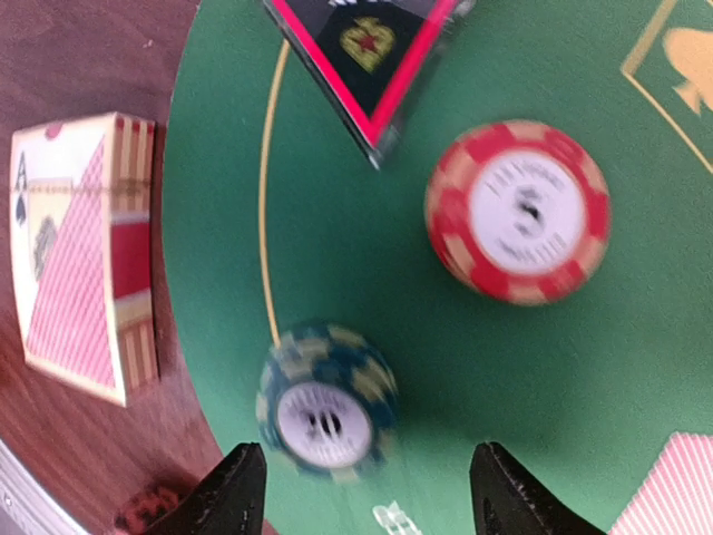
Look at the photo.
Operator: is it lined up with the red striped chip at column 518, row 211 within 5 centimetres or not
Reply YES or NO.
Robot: NO.
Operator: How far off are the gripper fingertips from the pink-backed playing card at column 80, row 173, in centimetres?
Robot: 12.0 centimetres.
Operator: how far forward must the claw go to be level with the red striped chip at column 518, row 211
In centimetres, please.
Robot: 1.3 centimetres.
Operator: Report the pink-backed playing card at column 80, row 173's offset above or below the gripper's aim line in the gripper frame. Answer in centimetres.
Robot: Up: 7.6 centimetres.
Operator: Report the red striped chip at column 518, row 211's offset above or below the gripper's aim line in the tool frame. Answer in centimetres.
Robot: Up: 6.7 centimetres.
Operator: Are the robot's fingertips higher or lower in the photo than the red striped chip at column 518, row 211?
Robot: Lower.
